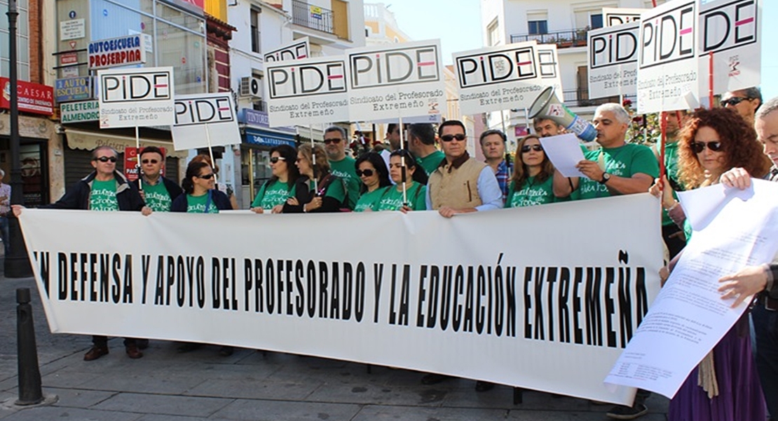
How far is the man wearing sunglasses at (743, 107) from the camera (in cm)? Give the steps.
Endpoints: (721, 99), (754, 120)
True size ≈ 27.9 cm
Apparent size = √((754 - 721)² + (120 - 99)²) = 39 px
Focal length ≈ 640 px
Depth = focal length · true size / apparent size = 640 · 27.9 / 39 = 457.8 cm
